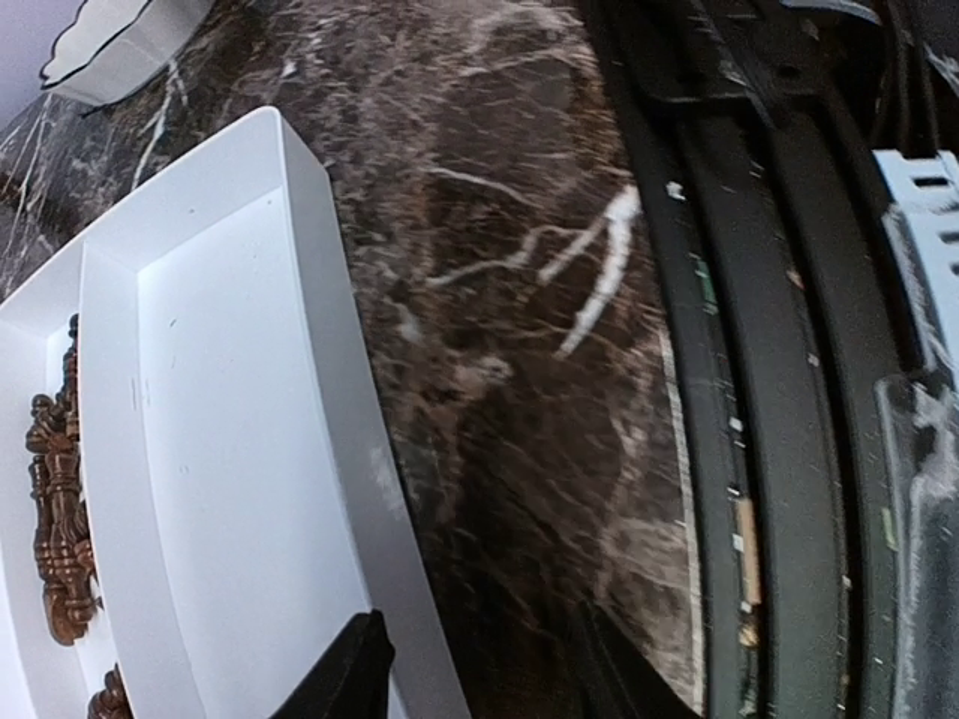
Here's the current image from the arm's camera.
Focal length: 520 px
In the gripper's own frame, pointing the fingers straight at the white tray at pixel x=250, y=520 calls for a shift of 7.2cm to the left and 2.1cm down.
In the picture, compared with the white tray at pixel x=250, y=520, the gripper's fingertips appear lower.
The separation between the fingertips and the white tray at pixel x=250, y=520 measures 9.2cm.
